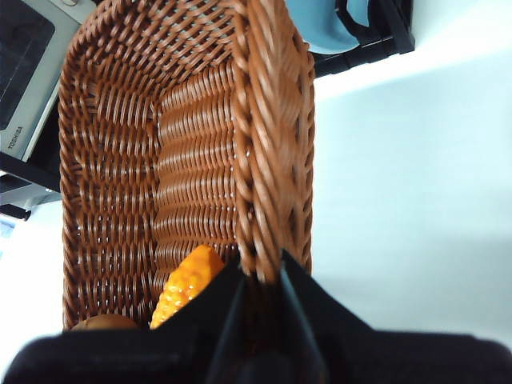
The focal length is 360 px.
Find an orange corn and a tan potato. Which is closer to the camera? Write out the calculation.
Orange corn: pixel (186, 289), depth ≈ 18.7 cm
Tan potato: pixel (100, 322), depth ≈ 22.0 cm
Depths: 18.7 < 22.0
Answer: orange corn
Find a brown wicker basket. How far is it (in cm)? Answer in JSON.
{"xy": [193, 129], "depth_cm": 23.3}
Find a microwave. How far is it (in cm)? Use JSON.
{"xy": [24, 48], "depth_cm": 60.9}
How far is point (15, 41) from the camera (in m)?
0.60
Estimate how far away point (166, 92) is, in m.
0.26
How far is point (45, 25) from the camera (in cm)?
64.0
